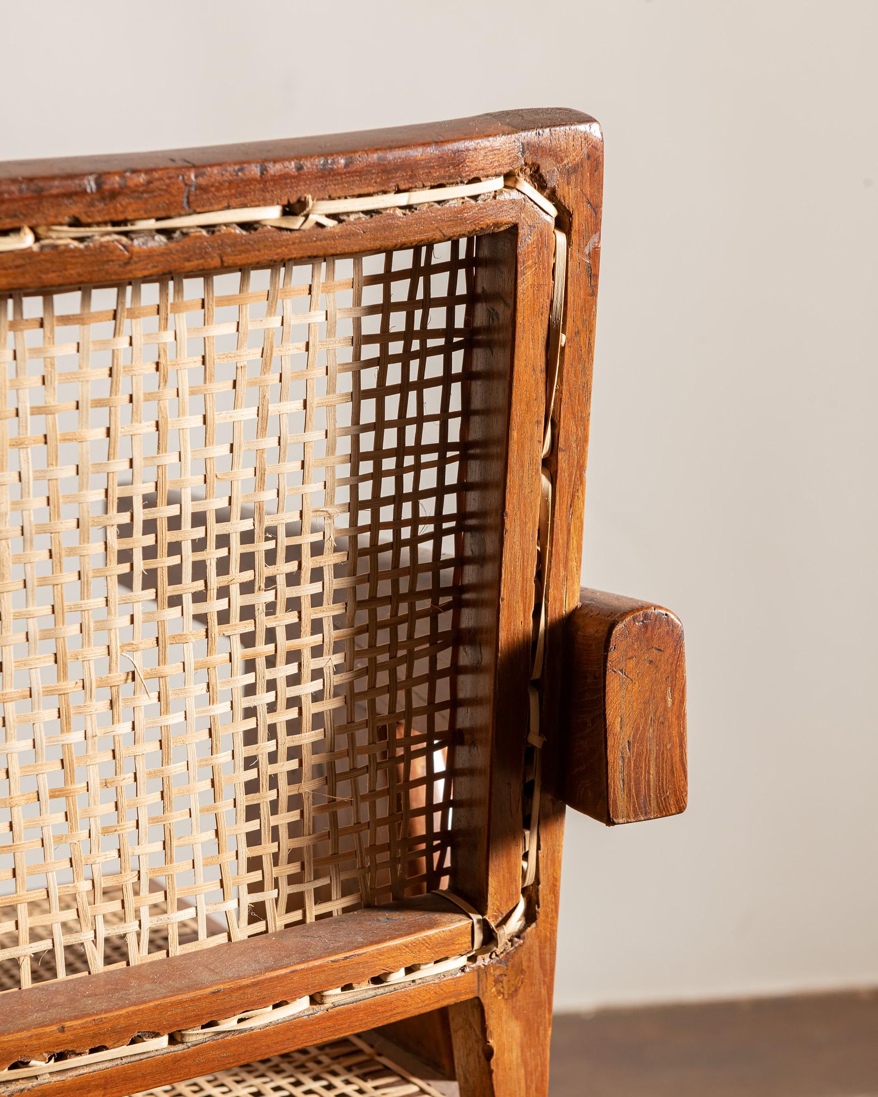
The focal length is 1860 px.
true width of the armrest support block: 4.9 centimetres
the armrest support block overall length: 9.0 centimetres
